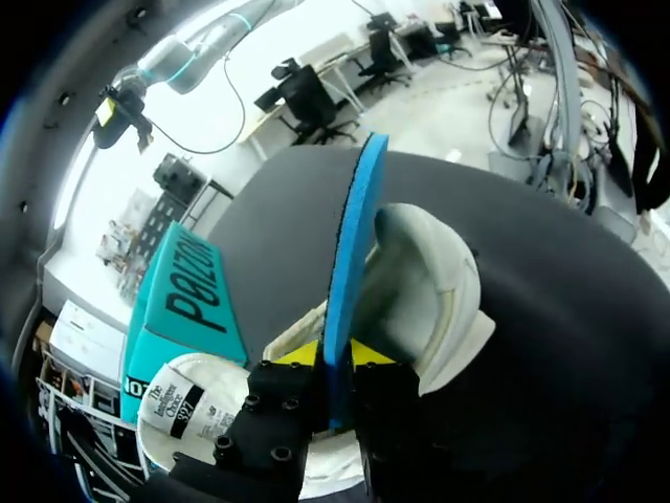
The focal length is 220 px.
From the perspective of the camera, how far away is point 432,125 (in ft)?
4.947

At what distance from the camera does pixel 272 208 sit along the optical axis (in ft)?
1.529

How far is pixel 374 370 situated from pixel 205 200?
304.3cm

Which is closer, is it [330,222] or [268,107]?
[330,222]

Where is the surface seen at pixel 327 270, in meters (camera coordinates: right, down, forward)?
(-0.012, 0.016, 0.274)

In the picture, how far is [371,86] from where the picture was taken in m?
2.611

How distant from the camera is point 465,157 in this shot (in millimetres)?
1160

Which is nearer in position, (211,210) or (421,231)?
(421,231)

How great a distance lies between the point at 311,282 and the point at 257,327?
11.3 centimetres

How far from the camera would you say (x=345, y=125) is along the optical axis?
93.93 inches

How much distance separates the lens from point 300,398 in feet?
0.227

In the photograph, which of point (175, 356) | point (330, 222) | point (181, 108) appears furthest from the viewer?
point (181, 108)

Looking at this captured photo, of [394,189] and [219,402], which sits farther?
[394,189]

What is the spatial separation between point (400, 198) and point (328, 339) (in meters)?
0.218

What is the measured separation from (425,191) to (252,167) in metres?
2.847

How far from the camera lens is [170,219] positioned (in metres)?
1.980

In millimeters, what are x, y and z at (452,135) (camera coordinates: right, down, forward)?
(875, -923, 1320)

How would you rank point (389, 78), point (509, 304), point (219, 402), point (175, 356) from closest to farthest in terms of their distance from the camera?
point (219, 402)
point (509, 304)
point (175, 356)
point (389, 78)

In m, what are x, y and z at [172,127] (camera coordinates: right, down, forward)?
(-1.983, -1.571, 1.752)

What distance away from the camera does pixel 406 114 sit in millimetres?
1798

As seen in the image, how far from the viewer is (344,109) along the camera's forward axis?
273.8 centimetres

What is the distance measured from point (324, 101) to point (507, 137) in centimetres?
172.1

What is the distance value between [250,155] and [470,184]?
2879 millimetres
